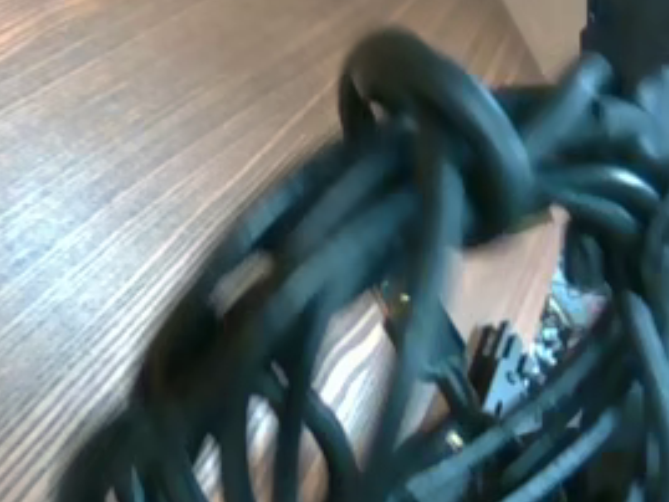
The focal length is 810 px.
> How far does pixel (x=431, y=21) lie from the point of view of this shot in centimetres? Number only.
74.5
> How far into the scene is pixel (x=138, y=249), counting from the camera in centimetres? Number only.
39.2
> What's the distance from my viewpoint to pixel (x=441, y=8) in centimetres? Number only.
77.2
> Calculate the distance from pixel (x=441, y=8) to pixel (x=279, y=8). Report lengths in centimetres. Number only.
25.8
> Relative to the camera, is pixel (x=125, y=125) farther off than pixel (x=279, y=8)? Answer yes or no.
No.
